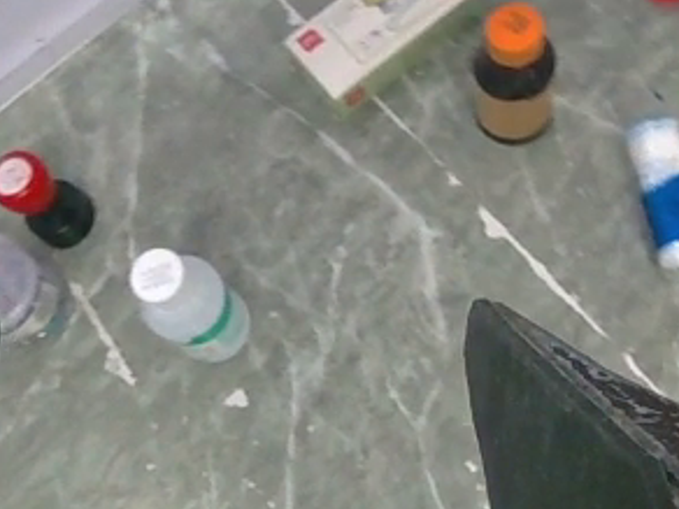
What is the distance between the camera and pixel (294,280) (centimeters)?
54.5 centimetres
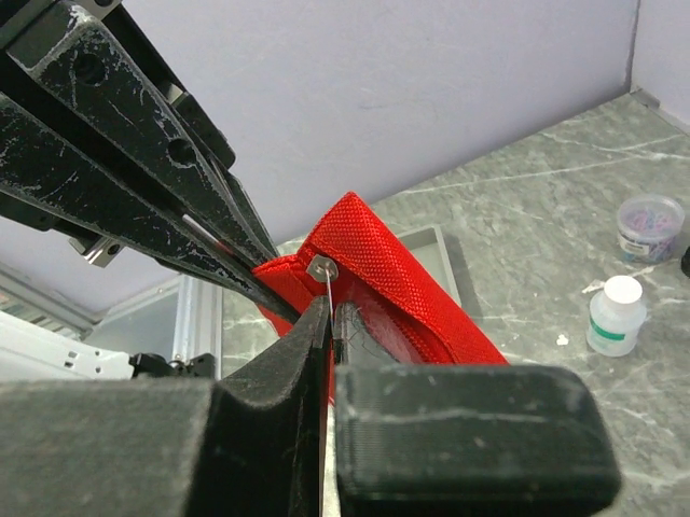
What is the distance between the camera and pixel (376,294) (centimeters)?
13.9 centimetres
